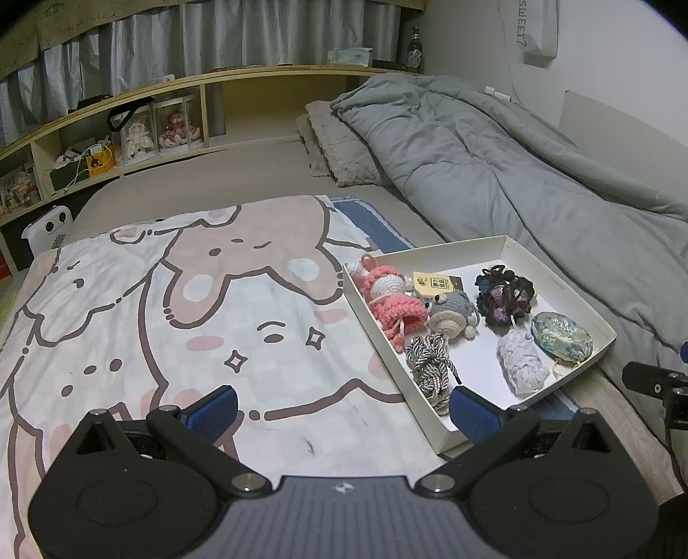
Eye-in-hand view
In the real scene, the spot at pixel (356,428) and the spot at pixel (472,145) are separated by 28 inches, point to point.
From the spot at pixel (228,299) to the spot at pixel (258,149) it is 31 inches.
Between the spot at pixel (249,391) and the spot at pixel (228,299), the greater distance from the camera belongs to the spot at pixel (228,299).
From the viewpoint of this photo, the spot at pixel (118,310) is 16 inches away.
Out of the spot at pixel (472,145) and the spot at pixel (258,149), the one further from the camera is the spot at pixel (258,149).
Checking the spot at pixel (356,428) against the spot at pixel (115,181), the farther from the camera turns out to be the spot at pixel (115,181).
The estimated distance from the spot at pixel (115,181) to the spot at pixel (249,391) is 40 inches.
